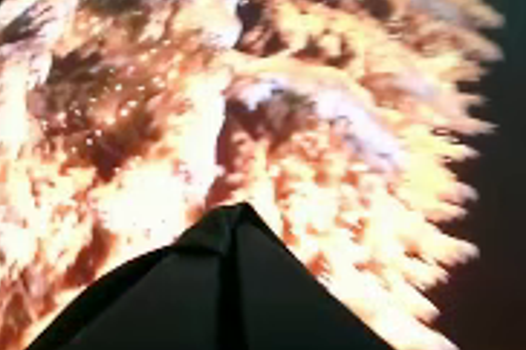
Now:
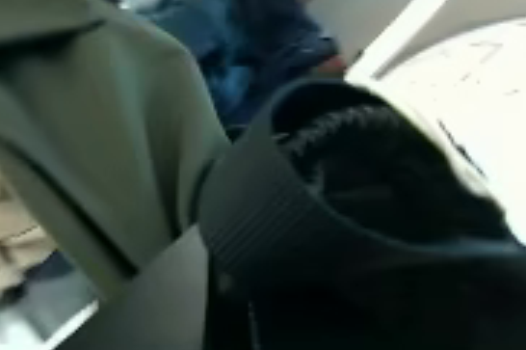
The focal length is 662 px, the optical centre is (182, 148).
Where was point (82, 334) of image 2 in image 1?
on the gripper
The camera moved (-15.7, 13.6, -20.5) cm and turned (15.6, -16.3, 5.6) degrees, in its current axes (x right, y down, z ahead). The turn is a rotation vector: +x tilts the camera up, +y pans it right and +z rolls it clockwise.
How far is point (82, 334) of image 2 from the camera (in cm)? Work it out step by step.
In image 1: it moves with the camera, so can't triangulate
Depth ~ 11.0 cm
